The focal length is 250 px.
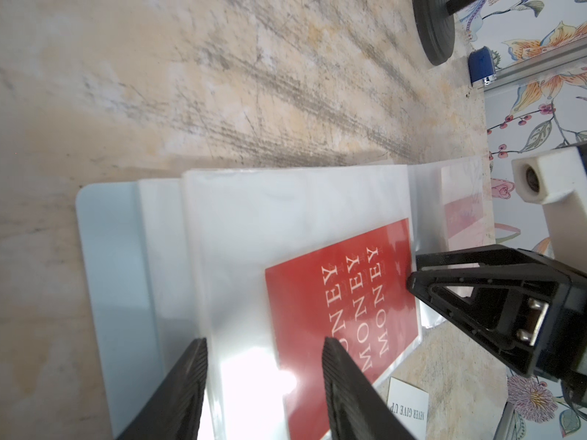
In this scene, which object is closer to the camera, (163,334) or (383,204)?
(163,334)

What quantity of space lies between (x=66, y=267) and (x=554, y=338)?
0.244 meters

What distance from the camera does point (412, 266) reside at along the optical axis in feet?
0.685

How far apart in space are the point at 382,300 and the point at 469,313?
0.073m

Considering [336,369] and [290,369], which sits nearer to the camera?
[336,369]

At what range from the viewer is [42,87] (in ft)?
0.217

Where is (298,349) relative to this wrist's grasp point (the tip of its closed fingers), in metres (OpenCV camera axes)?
(0.012, 0.009, 0.024)

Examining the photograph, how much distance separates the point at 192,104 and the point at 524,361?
23.2 centimetres

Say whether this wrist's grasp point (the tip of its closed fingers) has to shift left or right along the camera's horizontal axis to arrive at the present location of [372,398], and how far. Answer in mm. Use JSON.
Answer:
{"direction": "right", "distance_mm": 31}

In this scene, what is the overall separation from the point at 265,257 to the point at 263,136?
6.0 centimetres

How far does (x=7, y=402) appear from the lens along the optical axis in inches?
2.33

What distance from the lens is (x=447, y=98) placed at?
1.306 feet

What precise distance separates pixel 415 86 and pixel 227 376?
33.2cm

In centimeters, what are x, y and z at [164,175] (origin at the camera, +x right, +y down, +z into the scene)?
(-5.1, -1.6, 9.1)

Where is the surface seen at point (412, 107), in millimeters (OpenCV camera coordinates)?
(131, -119, 291)

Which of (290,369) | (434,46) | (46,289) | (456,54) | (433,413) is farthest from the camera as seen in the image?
(456,54)

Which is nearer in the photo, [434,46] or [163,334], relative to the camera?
[163,334]

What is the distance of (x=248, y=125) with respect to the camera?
123 mm

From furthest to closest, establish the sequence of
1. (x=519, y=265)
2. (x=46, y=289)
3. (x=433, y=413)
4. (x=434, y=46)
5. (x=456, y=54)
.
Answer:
(x=456, y=54) → (x=434, y=46) → (x=433, y=413) → (x=519, y=265) → (x=46, y=289)

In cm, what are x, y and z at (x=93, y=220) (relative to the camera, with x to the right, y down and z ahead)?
(-6.5, 0.0, 7.4)

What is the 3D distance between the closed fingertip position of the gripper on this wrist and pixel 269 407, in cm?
3.0

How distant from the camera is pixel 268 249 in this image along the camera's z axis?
0.113 metres

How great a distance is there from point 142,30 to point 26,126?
0.053m

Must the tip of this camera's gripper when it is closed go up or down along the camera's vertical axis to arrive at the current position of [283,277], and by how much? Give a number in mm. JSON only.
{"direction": "up", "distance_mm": 23}

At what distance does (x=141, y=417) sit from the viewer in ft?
0.190

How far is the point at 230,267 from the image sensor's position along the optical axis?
101 millimetres

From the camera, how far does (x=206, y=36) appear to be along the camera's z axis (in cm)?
10.7
